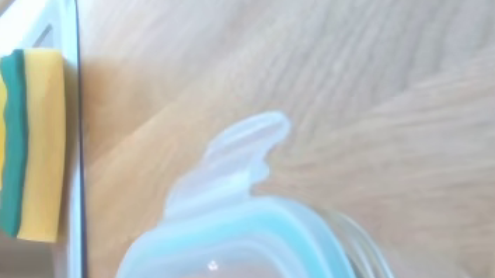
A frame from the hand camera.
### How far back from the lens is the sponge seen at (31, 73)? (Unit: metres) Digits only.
0.458

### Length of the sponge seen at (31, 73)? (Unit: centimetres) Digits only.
10.3

